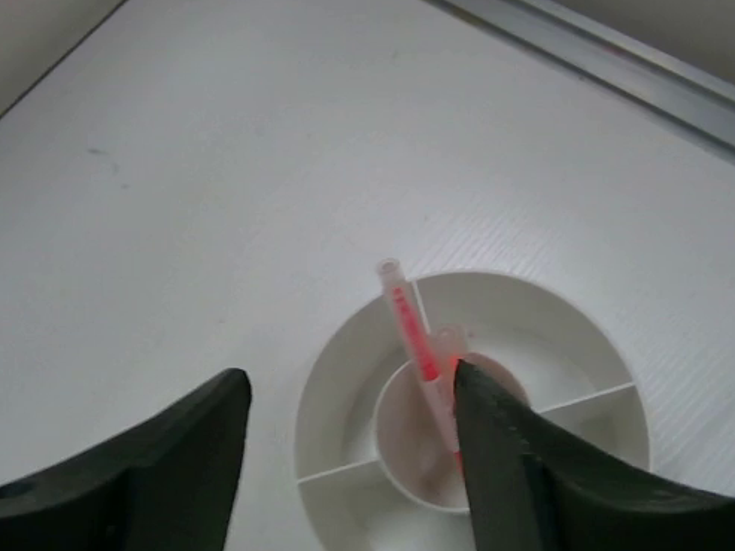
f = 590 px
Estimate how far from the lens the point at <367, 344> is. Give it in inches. 11.7
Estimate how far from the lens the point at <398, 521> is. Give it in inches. 12.3
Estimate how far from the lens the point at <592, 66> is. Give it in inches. 16.5
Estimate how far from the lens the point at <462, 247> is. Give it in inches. 14.8
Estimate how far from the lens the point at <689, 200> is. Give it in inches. 13.9
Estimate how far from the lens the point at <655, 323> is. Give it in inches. 13.0
